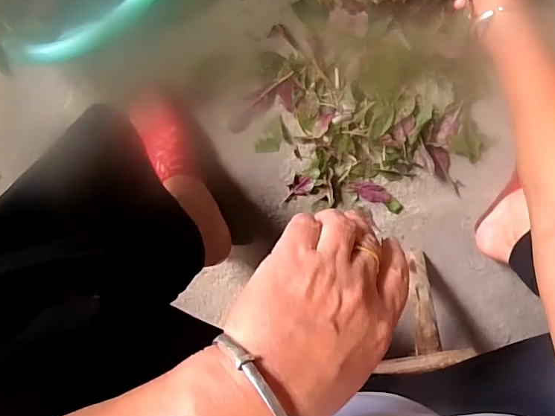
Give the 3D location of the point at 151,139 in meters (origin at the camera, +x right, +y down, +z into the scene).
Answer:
(-0.159, -0.084, 0.547)

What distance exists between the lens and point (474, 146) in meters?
0.561

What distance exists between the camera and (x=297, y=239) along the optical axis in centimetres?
22.2

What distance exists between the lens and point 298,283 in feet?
0.669

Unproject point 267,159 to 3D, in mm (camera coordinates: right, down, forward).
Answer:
(-14, -61, 585)

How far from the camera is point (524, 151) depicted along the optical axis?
29.2cm

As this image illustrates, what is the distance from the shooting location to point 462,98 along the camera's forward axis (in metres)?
0.538

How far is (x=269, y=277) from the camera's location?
20.6 centimetres

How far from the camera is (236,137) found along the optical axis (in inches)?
22.54

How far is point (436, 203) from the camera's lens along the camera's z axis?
23.75 inches

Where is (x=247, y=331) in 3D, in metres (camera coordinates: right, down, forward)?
(-0.014, 0.051, 0.190)

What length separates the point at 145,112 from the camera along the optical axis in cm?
55.1
